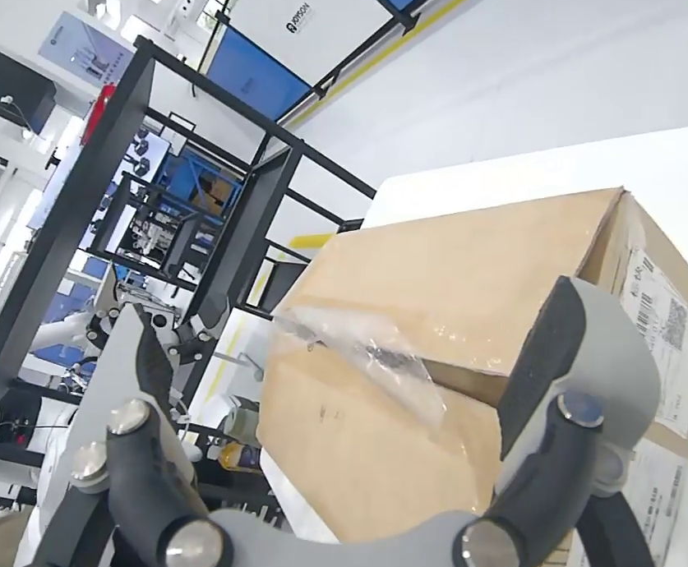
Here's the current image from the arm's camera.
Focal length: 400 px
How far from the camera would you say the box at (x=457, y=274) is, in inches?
It's about 9.7 in away.

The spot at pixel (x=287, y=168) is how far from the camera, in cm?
Maybe 86.8 cm.

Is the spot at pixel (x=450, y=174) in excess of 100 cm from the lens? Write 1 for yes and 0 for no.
0

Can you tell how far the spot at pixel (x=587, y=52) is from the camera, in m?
Its depth is about 1.281 m.

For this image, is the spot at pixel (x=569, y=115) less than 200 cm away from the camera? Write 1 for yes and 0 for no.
1

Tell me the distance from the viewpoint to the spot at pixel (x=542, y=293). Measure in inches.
It's roughly 7.4 in from the lens.

